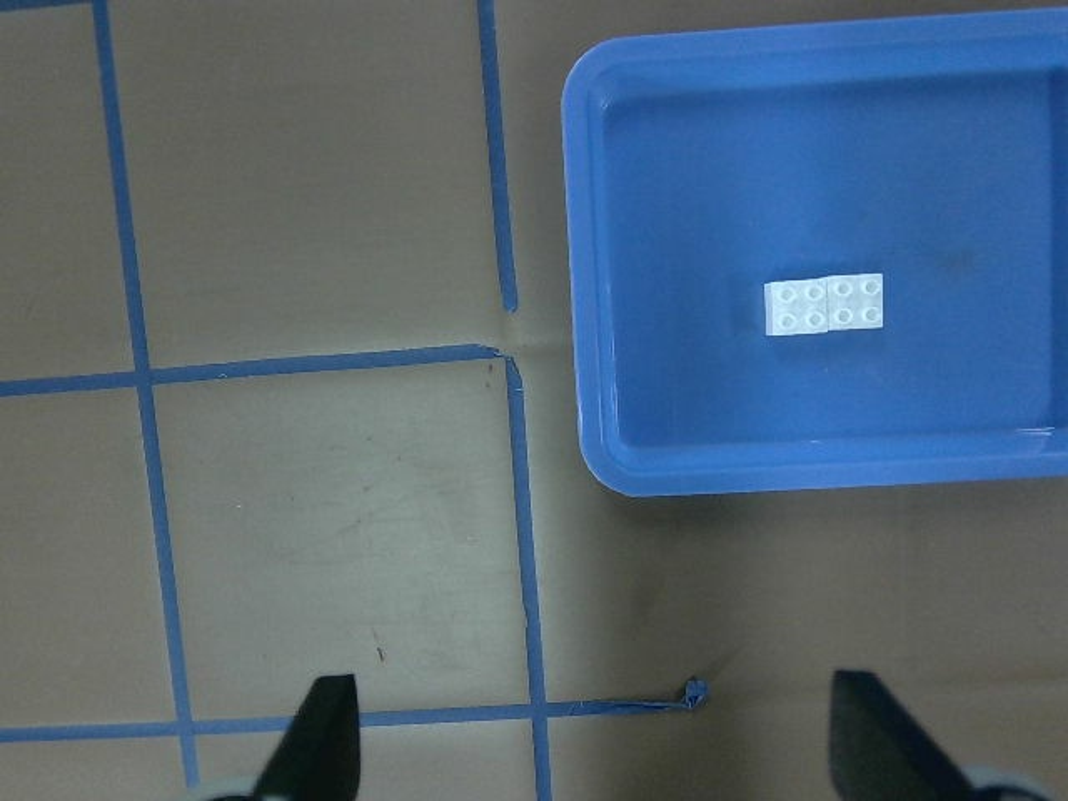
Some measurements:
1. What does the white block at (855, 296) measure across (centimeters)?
3.2 centimeters
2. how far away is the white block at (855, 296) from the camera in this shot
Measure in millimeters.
458 millimeters
